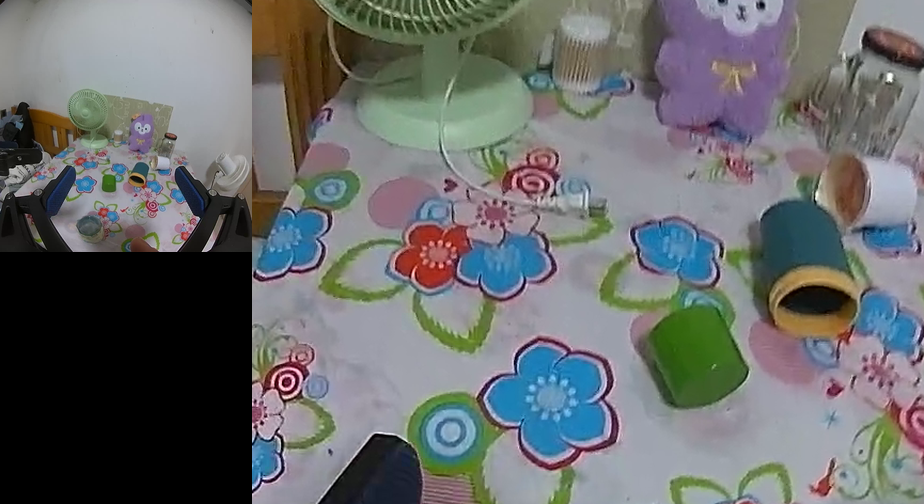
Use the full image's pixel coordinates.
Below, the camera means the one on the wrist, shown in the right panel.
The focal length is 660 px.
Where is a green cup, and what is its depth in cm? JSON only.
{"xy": [697, 355], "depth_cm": 38.7}
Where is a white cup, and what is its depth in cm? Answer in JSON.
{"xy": [868, 190], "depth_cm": 55.2}
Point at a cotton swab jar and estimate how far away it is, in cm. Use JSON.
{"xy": [582, 46], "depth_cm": 64.0}
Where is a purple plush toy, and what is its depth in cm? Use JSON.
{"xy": [730, 29], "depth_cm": 60.9}
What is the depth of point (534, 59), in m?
0.69
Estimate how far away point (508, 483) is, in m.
0.34
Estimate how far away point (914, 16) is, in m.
0.73
